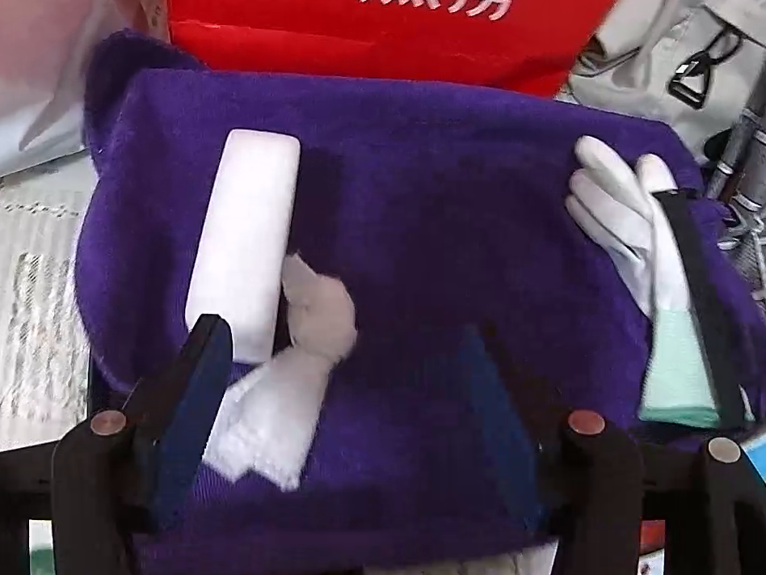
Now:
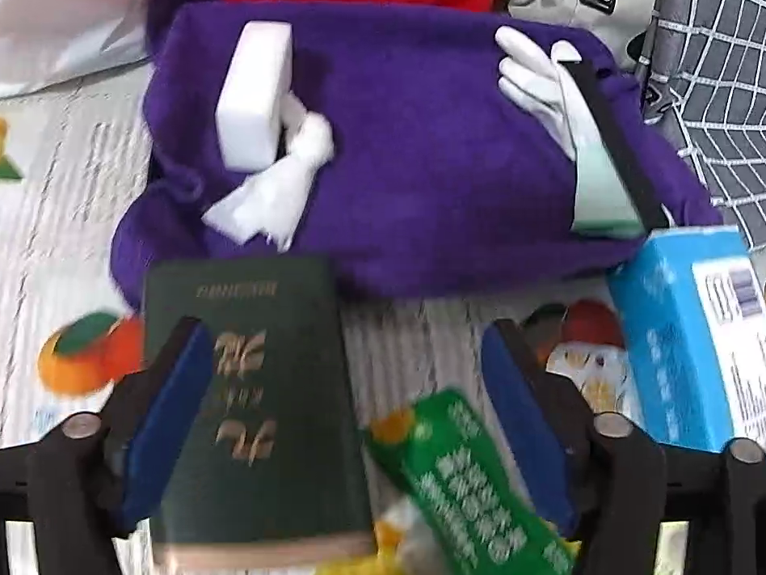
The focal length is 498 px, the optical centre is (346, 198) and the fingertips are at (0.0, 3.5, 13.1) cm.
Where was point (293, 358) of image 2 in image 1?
out of view
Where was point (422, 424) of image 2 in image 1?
out of view
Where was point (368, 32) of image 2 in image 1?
[403, 124]
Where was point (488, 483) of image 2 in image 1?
out of view
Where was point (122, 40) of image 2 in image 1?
[51, 130]
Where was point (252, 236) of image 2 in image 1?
[243, 474]
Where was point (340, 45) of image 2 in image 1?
[364, 141]
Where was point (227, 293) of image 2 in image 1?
out of view
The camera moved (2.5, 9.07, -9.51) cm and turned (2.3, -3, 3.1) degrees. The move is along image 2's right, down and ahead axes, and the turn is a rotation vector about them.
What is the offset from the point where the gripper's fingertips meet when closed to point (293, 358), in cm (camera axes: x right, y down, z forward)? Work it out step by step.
In image 1: out of view, so can't triangulate
Estimated depth: about 17.2 cm
Right of the camera: about -1.9 cm
Down from the camera: about 5.7 cm
Offset = (right, down, depth) - fingertips = (-1.9, 5.7, 17.2) - (0.0, 3.5, 13.1) = (-1.9, 2.2, 4.1) cm
If I closed now, would that point be between the fingertips? no
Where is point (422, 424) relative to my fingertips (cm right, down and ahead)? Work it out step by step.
In image 1: out of view, so can't triangulate
Estimated depth: about 21.5 cm
Right of the camera: about 3.6 cm
Down from the camera: about 10.6 cm
Offset = (right, down, depth) - fingertips = (3.6, 10.6, 21.5) - (0.0, 3.5, 13.1) = (3.6, 7.1, 8.4) cm
If I closed now, would that point be between the fingertips? no
